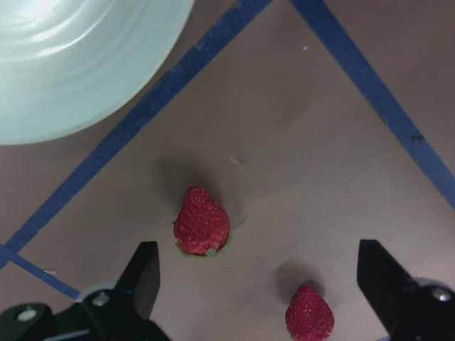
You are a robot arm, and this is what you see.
range to the plate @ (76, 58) - 141 mm.
range to the red strawberry @ (201, 225) - 169 mm.
Own-frame vertical gripper shift toward the plate - Up.
gripper-frame in-plane end effector move to the red strawberry @ (201, 225) - Left: 28 mm, up: 8 mm.
the plate side relative to gripper (left/right) - Left.
